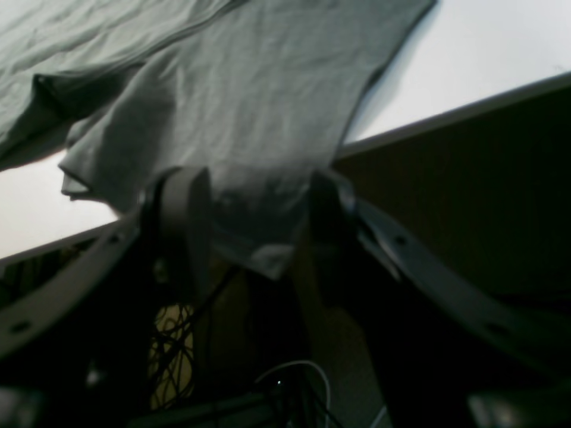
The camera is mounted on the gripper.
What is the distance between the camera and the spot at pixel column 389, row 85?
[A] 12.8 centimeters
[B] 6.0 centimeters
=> A
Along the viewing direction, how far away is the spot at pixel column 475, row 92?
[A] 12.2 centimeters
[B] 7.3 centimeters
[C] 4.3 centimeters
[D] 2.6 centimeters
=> A
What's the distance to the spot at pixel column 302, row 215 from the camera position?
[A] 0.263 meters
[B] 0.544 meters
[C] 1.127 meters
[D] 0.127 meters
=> D
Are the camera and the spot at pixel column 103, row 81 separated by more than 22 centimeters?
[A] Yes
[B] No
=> B
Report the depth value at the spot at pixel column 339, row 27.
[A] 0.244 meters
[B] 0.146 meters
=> B
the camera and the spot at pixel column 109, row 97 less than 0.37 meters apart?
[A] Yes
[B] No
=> A
